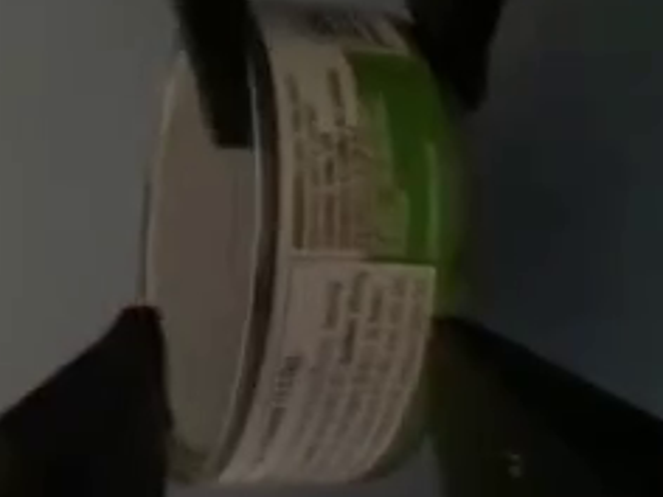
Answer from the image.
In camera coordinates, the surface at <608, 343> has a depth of nineteen centimetres.
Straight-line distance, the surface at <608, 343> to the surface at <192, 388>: nine centimetres.
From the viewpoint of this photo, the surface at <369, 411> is thirteen centimetres away.
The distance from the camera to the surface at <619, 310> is eighteen centimetres.
